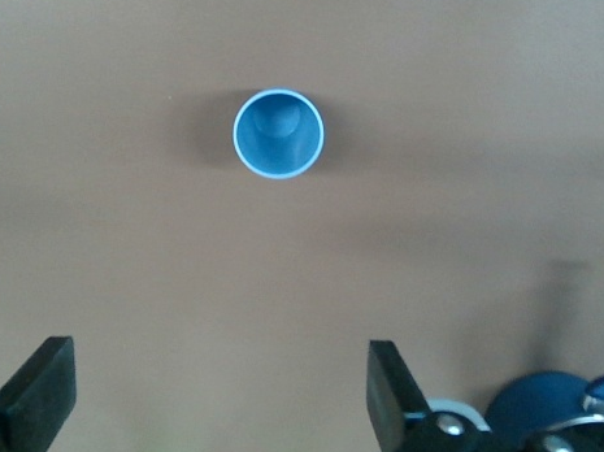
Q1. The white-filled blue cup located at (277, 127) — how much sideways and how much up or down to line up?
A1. Shift it 0.034 meters to the right and 0.060 meters up.

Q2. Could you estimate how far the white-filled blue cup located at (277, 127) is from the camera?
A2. Its depth is about 0.539 meters.

